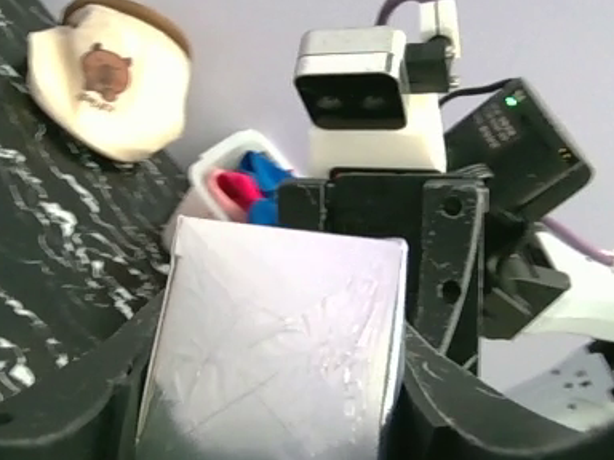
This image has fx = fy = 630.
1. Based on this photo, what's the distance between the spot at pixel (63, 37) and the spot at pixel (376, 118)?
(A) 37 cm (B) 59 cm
B
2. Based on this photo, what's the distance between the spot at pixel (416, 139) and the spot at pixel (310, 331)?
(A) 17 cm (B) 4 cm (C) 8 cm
A
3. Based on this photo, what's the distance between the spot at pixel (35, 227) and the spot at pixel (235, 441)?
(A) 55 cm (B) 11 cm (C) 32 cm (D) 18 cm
A
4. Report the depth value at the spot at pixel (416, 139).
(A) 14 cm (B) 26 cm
B
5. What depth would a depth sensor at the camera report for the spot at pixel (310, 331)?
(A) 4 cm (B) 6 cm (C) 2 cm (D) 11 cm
D
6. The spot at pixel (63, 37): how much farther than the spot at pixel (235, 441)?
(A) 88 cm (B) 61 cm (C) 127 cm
B
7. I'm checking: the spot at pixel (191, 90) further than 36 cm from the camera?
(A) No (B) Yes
B
